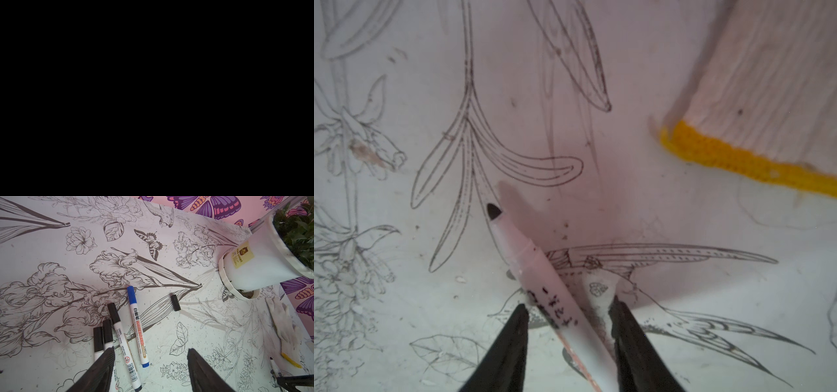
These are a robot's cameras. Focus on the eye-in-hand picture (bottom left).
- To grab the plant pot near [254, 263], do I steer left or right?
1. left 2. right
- 2.
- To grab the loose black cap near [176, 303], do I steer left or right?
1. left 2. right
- 2.
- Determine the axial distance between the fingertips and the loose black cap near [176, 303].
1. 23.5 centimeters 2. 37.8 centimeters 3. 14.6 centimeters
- 3.
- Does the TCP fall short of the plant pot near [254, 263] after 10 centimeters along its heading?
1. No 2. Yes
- 2.
